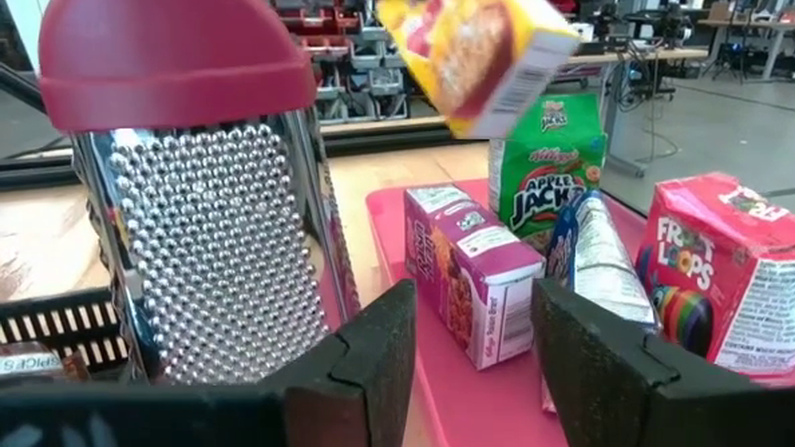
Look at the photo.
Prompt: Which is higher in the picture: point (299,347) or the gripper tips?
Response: the gripper tips

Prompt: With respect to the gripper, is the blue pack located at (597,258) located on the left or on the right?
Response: right

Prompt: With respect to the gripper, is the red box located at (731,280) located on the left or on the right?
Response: right

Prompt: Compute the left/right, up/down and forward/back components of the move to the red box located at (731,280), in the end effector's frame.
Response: right: 11.4 centimetres, then down: 2.9 centimetres, then forward: 6.1 centimetres

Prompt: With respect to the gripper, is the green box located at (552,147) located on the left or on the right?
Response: right

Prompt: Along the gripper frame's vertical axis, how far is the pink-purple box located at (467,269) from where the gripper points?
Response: down: 5.6 centimetres

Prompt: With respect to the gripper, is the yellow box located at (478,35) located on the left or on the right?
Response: right

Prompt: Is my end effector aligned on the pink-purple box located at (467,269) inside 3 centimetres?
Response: no

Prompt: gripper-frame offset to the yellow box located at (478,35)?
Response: right: 1.4 centimetres, then up: 6.8 centimetres, then forward: 14.9 centimetres

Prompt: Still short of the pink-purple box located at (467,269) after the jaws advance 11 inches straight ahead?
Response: no

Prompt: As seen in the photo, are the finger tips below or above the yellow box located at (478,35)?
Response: below

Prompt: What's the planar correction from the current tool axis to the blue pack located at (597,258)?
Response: right: 7.9 centimetres, then down: 4.4 centimetres

